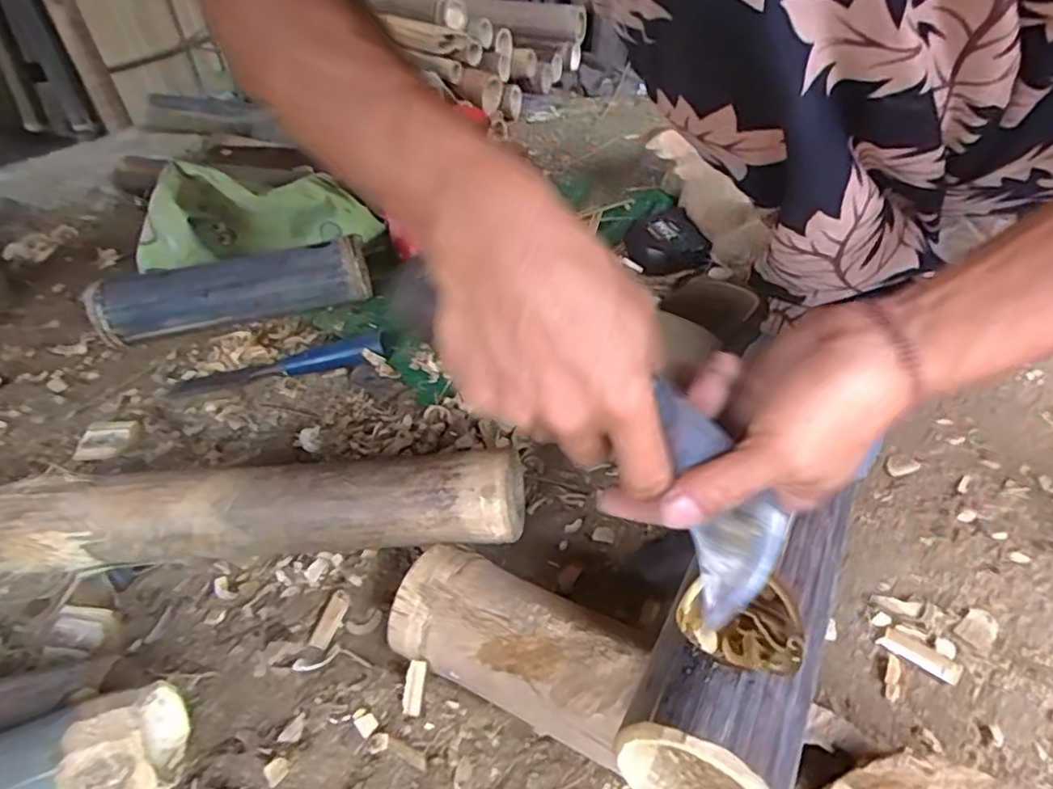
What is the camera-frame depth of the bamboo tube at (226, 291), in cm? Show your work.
Edges: (87, 316), (367, 266)
True span parallel to the image plane ≈ 31.4 cm
Span in the image = √((367 - 87)² + (316 - 266)²) = 284 px
Focal length ≈ 640 px
Distance = focal length × true span / span in the image = 640 × 31.4 / 284 = 70.8 cm
